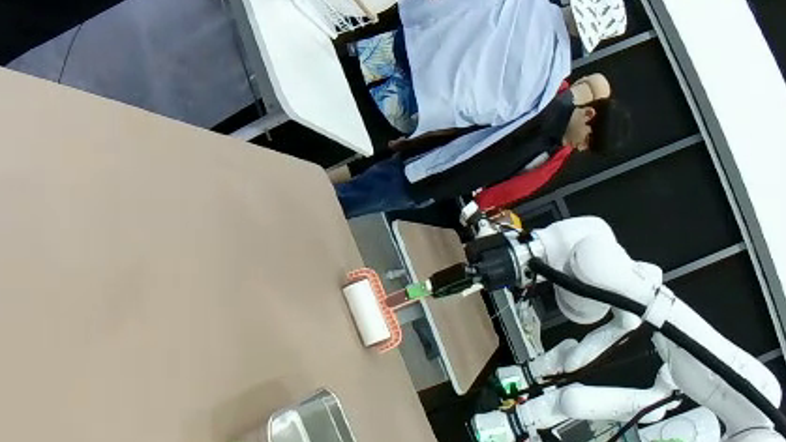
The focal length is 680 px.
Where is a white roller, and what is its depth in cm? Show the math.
Pixel: (361, 296)
Opposite edges: (354, 282), (378, 341)
Apparent size = sqrt((378 - 354)**2 + (341 - 282)**2) = 64 px
True size ~ 10.0 cm
Distance from the camera = focal length * true size / apparent size = 680 * 10.0 / 64 = 106.2 cm
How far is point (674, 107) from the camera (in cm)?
417.8
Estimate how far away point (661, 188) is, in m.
4.255
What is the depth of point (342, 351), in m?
0.960
